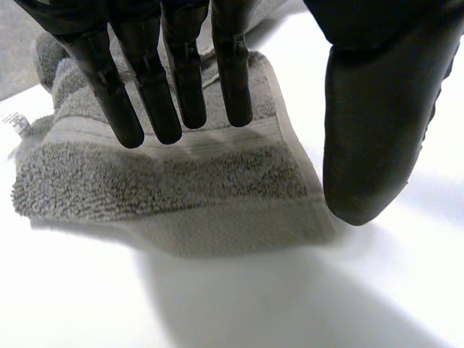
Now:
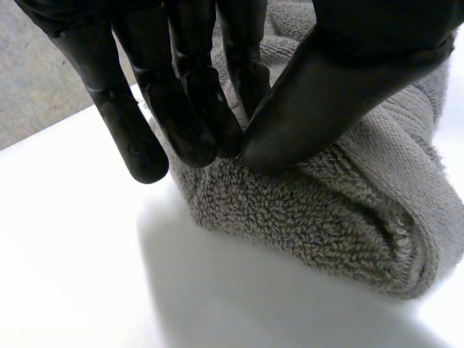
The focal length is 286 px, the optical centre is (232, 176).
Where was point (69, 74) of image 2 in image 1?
out of view
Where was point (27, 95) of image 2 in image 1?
out of view
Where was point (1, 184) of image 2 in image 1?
out of view
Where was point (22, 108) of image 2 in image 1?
out of view
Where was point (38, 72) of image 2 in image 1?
out of view
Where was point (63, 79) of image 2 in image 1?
out of view
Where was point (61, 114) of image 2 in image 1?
out of view
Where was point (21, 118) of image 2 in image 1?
out of view
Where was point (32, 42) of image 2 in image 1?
out of view
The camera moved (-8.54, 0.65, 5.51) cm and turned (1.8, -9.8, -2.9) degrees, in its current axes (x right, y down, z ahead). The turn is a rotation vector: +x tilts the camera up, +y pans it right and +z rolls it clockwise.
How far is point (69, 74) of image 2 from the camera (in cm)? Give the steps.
Same point in image 1: out of view, so can't triangulate
Depth ≈ 60.5 cm
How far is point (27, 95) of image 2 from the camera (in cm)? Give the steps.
Same point in image 1: out of view, so can't triangulate
Depth ≈ 58.8 cm
